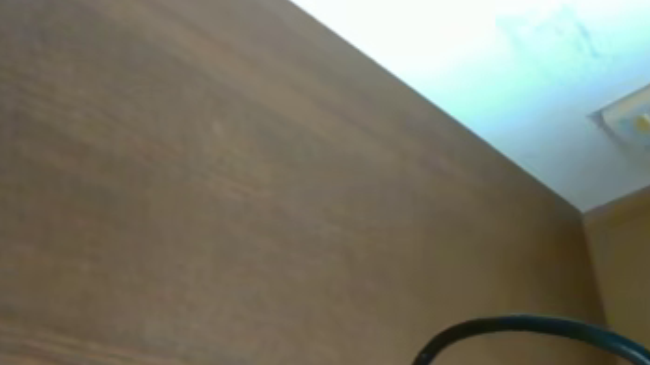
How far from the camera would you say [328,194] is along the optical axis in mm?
544

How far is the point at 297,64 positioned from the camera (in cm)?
59.2

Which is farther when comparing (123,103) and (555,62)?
(555,62)

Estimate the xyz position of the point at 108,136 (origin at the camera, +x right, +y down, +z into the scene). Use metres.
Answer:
(-0.139, -0.029, 0.411)

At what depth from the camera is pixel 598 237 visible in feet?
3.17

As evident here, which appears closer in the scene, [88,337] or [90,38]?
[88,337]

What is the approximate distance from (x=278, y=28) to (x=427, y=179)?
227 millimetres

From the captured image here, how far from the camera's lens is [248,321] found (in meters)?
0.42

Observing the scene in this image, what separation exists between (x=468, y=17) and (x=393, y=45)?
8.6 centimetres

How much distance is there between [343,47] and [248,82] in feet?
0.56

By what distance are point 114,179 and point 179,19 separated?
16.7 cm

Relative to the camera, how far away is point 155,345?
0.37m

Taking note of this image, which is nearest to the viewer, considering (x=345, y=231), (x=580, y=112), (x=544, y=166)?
(x=345, y=231)

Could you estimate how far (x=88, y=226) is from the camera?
37.3cm

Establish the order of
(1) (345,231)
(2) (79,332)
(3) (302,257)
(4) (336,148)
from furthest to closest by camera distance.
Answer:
(4) (336,148) > (1) (345,231) > (3) (302,257) > (2) (79,332)

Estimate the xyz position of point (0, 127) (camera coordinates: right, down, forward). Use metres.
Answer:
(-0.183, -0.030, 0.364)

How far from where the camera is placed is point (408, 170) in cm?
65.7

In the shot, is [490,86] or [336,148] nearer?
[336,148]

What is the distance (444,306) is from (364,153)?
17.4cm

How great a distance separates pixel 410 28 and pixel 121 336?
452mm

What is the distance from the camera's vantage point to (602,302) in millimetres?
910

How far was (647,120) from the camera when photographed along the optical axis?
778 millimetres

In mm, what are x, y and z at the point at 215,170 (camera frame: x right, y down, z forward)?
(-81, -8, 463)
